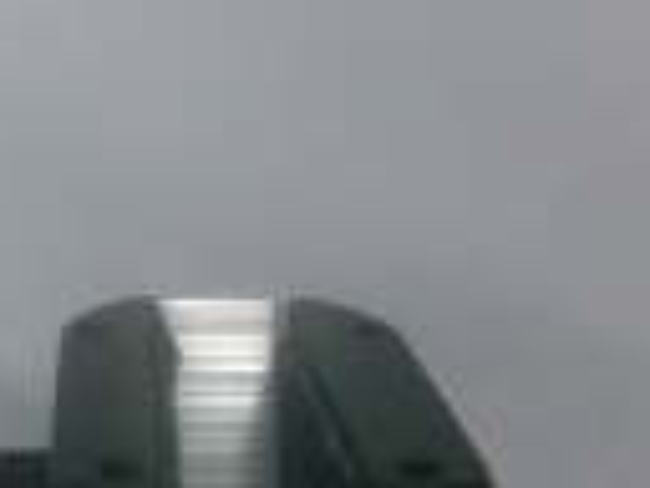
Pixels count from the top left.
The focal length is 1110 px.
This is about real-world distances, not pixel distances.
distance from the spot at (449,53) to the spot at (175,358)?
6.7 centimetres.
Depth estimate for the spot at (124,226), please.
13.3 centimetres.
Figure out the depth difference between the spot at (449,53) and the closer spot at (175,358)
5.0 centimetres.
How much distance lies between the spot at (637,236) and the spot at (469,424), point to point?
3.1 centimetres.
